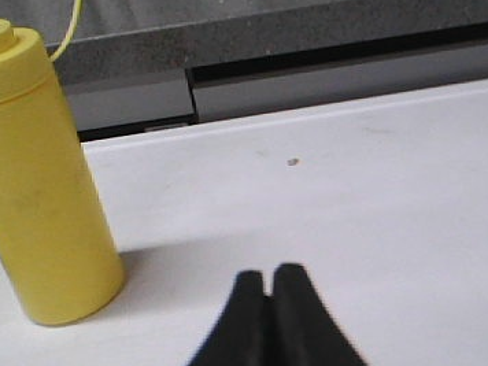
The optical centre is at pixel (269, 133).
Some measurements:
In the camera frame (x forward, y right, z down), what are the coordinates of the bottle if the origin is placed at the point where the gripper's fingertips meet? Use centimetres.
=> (20.5, -13.0, -4.2)
